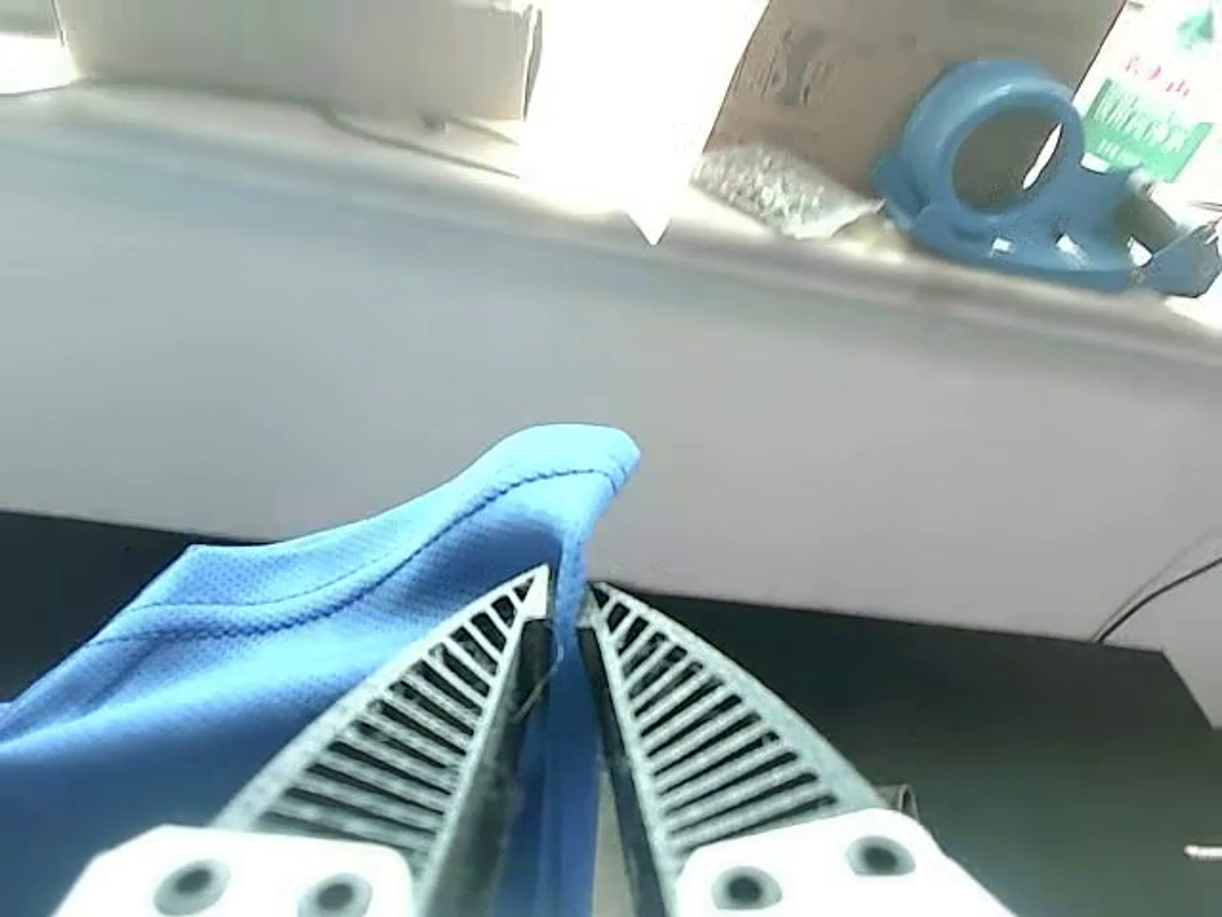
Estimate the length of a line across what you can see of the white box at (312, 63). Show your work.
True size ≈ 19.2 cm
Edge pixels: (77, 63), (535, 63)
Apparent size = 535 − 77 = 458 px
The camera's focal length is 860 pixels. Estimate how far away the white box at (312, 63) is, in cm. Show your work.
Distance from the camera = focal length × true size ÷ apparent size = 860 × 19.2 ÷ 458 = 36.1 cm
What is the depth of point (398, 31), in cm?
38.0
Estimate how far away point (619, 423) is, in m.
0.484
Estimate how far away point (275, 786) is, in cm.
8.7
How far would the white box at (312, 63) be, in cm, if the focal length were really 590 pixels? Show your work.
Distance from the camera = focal length × true size ÷ apparent size = 590 × 19.2 ÷ 458 = 24.7 cm
